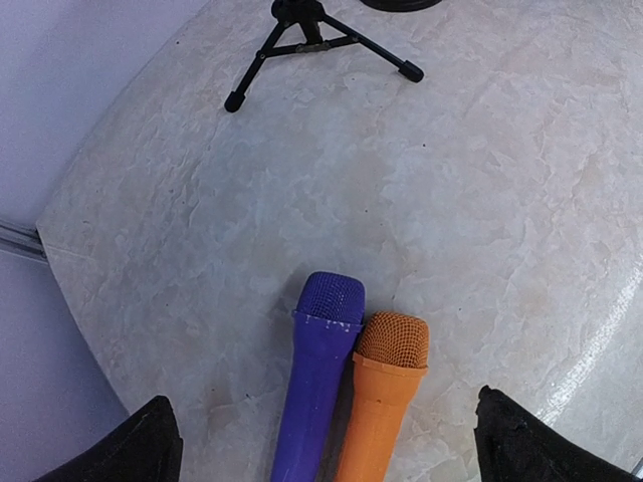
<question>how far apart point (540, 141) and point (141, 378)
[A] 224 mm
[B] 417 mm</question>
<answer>[B]</answer>
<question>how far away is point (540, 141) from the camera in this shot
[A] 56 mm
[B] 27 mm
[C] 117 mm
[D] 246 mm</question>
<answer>[D]</answer>
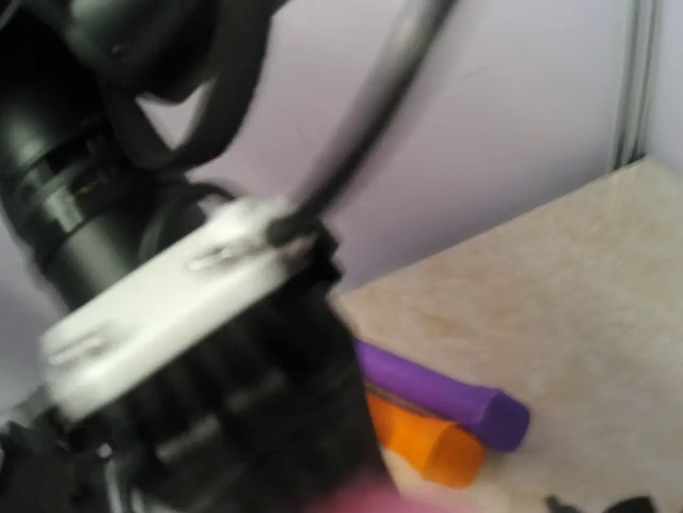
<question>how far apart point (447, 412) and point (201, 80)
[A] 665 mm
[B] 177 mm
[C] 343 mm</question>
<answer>[C]</answer>
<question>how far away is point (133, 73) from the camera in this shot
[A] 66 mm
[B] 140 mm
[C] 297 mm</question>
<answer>[B]</answer>
